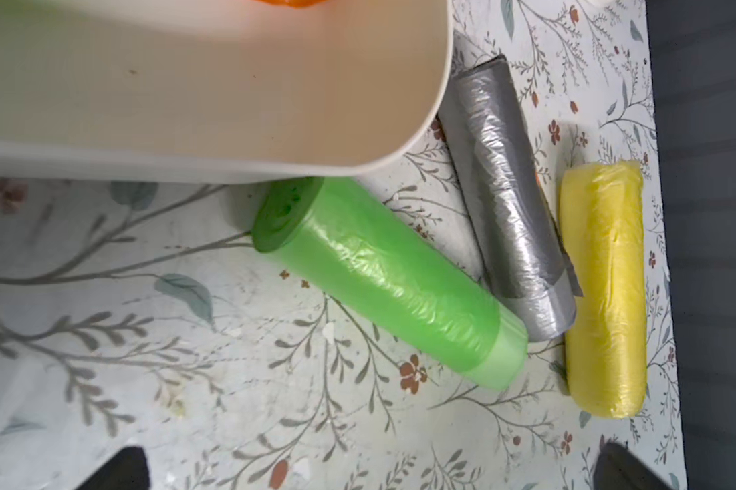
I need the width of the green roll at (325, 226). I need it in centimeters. A gripper closing on the green roll at (325, 226) needs an opening of about 3.7 cm.
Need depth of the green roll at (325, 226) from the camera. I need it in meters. In camera coordinates, the green roll at (325, 226) has a depth of 0.154 m.
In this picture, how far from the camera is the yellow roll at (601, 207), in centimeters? The yellow roll at (601, 207) is at a depth of 29.7 cm.
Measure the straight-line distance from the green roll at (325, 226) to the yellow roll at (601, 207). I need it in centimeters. The green roll at (325, 226) and the yellow roll at (601, 207) are 22.2 cm apart.
